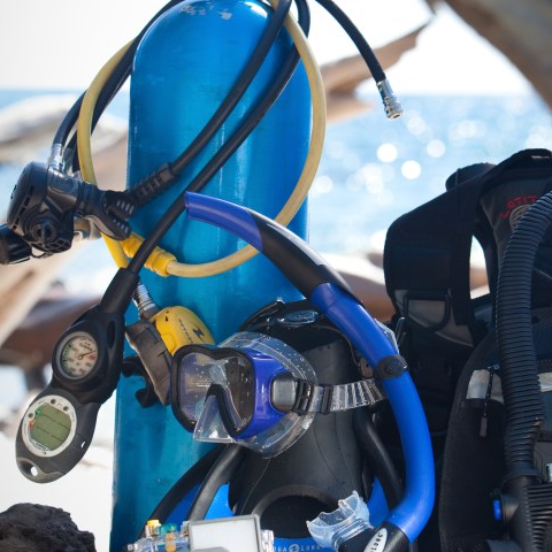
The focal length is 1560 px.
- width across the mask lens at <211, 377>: 0.07 m
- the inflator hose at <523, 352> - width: 0.03 m
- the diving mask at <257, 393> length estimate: 0.20 m
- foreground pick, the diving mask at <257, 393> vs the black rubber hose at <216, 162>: the diving mask
